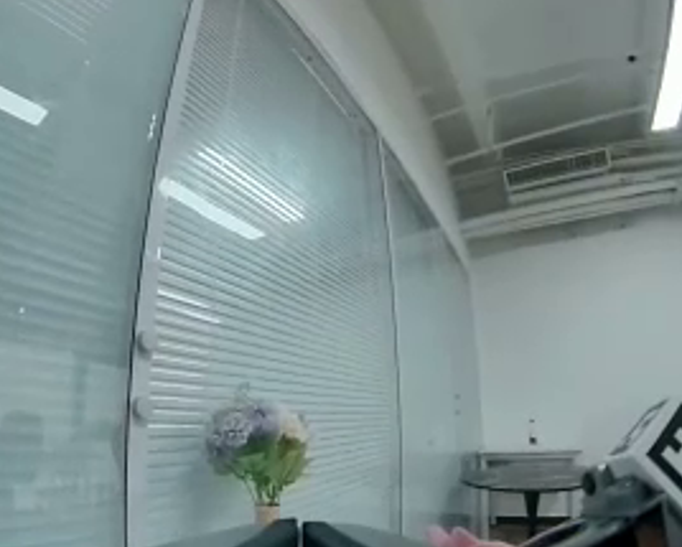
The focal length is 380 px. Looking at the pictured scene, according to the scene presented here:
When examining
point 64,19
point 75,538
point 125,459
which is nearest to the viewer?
point 75,538

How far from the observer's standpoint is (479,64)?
8.780 feet

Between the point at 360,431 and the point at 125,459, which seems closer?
the point at 125,459

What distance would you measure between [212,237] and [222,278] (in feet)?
0.27

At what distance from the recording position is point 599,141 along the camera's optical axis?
3.19 meters

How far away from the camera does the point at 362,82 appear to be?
185.2cm

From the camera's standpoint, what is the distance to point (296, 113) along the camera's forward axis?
1175 millimetres

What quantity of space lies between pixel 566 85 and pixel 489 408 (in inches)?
106.14

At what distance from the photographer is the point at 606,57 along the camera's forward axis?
2.46m

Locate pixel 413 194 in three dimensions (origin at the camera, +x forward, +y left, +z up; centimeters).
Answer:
(224.5, -42.2, 46.2)

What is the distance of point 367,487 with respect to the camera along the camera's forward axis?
3.467 feet

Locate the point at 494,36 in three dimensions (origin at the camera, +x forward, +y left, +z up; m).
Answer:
(2.475, -1.085, 1.666)

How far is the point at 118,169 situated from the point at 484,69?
2.93 m

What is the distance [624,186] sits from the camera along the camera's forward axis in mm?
2899

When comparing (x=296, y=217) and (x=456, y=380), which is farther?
(x=456, y=380)

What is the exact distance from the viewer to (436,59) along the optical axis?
2.78 metres

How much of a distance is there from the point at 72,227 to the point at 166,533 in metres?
0.48

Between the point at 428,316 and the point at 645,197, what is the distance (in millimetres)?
2492

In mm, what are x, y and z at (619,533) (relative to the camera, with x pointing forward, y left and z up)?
(184, -182, -155)

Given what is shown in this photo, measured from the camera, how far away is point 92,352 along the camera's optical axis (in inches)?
17.92

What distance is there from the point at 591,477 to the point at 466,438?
97.02 inches

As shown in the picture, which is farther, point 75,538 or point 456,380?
point 456,380

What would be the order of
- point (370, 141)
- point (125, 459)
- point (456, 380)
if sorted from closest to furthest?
point (125, 459) < point (370, 141) < point (456, 380)
